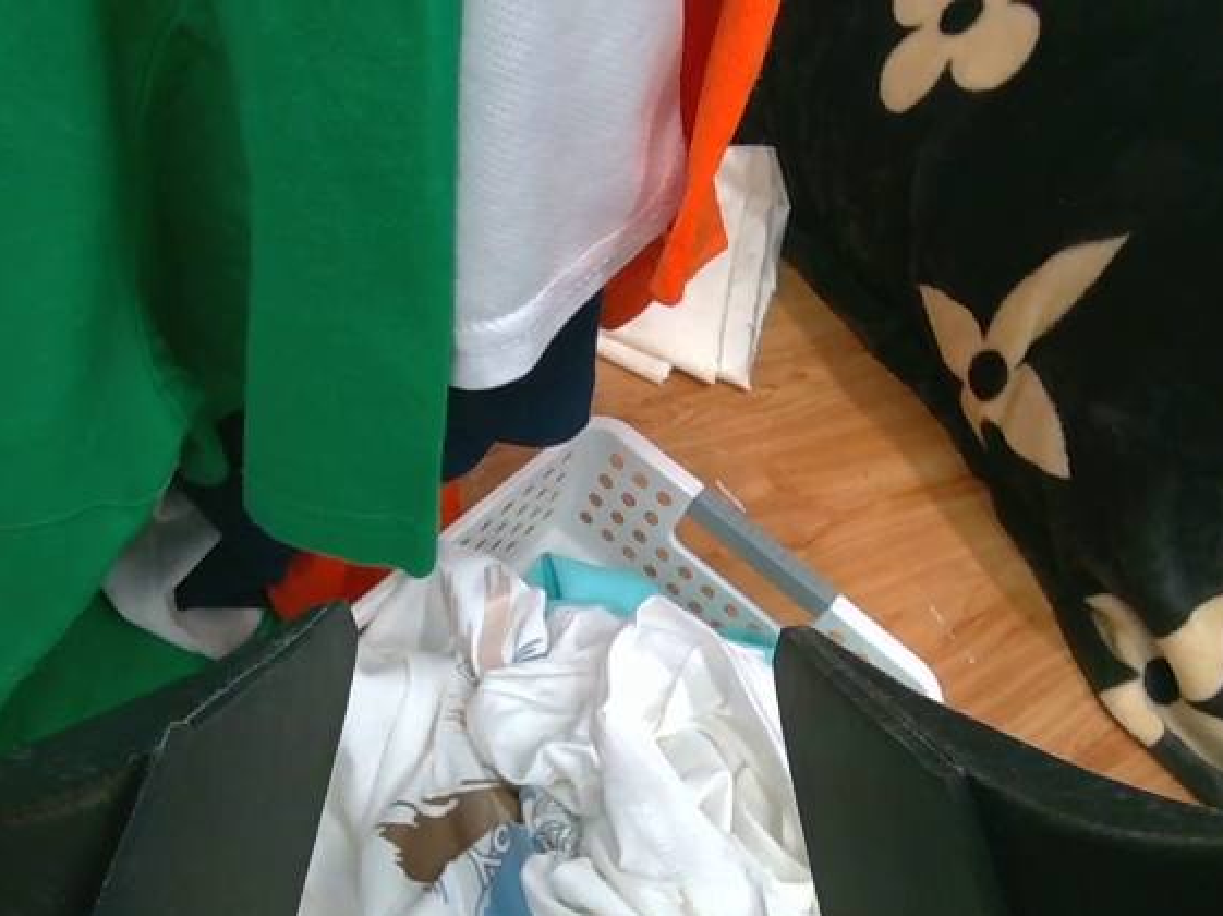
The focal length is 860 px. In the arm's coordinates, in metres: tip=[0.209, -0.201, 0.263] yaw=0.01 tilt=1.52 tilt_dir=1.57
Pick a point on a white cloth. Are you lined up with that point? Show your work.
White cloth: pixel (561, 856)
Going straight down, the gripper lands at: (432, 876)
Error right in the image ≈ 0.035 m
Error up in the image ≈ 0.002 m
Image right, in the arm's axes = (cos(yaw), sin(yaw)) = (cos(0.01), sin(0.01)) = (1.000, 0.010)
Image up, in the arm's axes = (-sin(yaw), cos(yaw)) = (-0.010, 1.000)
Move = error right × image right + error up × image up = 0.035 × (1.000, 0.010) + 0.002 × (-0.010, 1.000) = (0.035, 0.002) m
Target = tip + move = (0.209, -0.201) + (0.035, 0.002) = (0.244, -0.199) m
Distance to move = √(0.035² + 0.002²) = 0.035 m
Lined up (within 0.02 m)? 0.035 ≥ 0.02, so no
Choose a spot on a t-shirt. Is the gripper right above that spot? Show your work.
T-shirt: pixel (149, 219)
Going straight down, the gripper lands at: (432, 876)
Error right in the image ≈ -0.102 m
Error up in the image ≈ 0.104 m
Image right, in the arm's axes = (cos(yaw), sin(yaw)) = (cos(0.01), sin(0.01)) = (1.000, 0.010)
Image up, in the arm's axes = (-sin(yaw), cos(yaw)) = (-0.010, 1.000)
Move = error right × image right + error up × image up = -0.102 × (1.000, 0.010) + 0.104 × (-0.010, 1.000) = (-0.103, 0.103) m
Target = tip + move = (0.209, -0.201) + (-0.103, 0.103) = (0.106, -0.098) m
Distance to move = √((-0.103)² + 0.103²) = 0.146 m
Lined up (within 0.02 m)? 0.146 ≥ 0.02, so no
